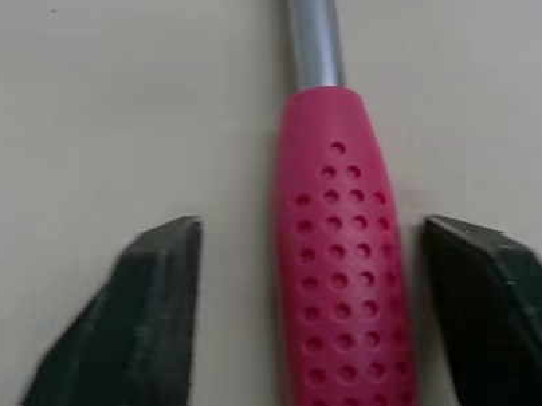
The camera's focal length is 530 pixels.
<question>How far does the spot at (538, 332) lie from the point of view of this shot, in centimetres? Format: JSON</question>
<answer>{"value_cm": 6.1}</answer>
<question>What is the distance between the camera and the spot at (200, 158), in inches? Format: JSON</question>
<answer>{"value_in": 4.7}</answer>
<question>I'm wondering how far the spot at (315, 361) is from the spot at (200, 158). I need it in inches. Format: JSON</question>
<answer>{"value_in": 2.1}</answer>
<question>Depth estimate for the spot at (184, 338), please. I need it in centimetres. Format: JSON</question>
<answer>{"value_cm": 8.1}</answer>
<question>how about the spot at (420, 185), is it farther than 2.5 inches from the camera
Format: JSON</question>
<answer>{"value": true}</answer>
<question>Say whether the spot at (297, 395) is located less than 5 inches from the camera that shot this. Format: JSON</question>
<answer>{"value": true}</answer>
